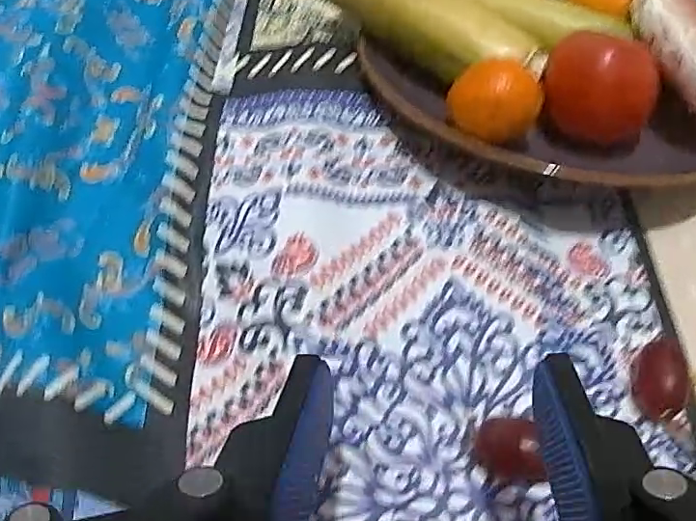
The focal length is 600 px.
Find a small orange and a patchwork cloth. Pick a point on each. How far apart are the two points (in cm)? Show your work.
Small orange: pixel (495, 100), depth ≈ 19.9 cm
Patchwork cloth: pixel (98, 170), depth ≈ 21.3 cm
Gap across the image ≈ 15.9 cm
Depth gap = 21.3 - 19.9 = 1.4 cm
Straight-line distance = sqrt(gap across the image^2 + depth gap^2) = sqrt(15.9^2 + 1.4^2) = 16.0 cm
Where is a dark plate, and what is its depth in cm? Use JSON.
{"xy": [678, 149], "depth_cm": 24.1}
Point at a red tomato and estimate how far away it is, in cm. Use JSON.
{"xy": [603, 83], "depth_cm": 20.9}
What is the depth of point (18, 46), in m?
0.214
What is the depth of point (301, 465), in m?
0.094
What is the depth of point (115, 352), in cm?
17.1
